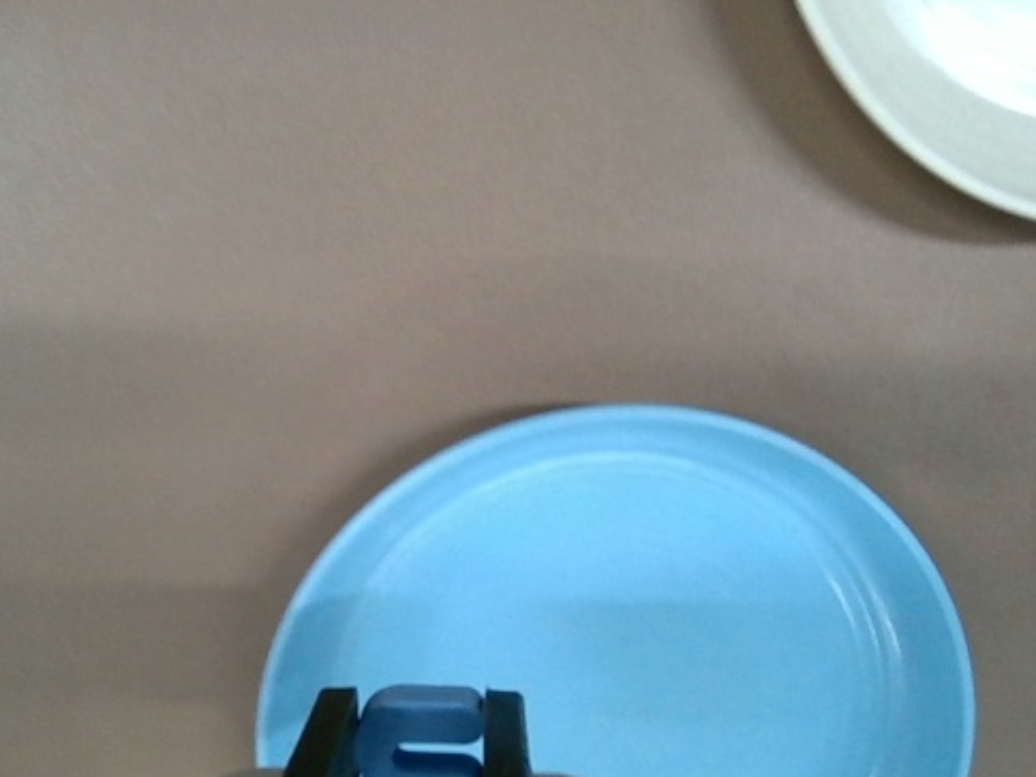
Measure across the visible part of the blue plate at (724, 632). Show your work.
True size ≈ 18.1 cm
Opposite edges: (329, 546), (972, 715)
Size in the image = √((972 − 329)² + (715 − 546)²) = 665 px
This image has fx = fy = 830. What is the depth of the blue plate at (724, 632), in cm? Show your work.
Depth = focal length × true size / size in the image = 830 × 18.1 / 665 = 22.6 cm
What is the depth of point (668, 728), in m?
0.250
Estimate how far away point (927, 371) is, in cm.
23.5
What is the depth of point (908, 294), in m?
0.231
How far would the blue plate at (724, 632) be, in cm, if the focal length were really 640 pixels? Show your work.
Depth = focal length × true size / size in the image = 640 × 18.1 / 665 = 17.4 cm
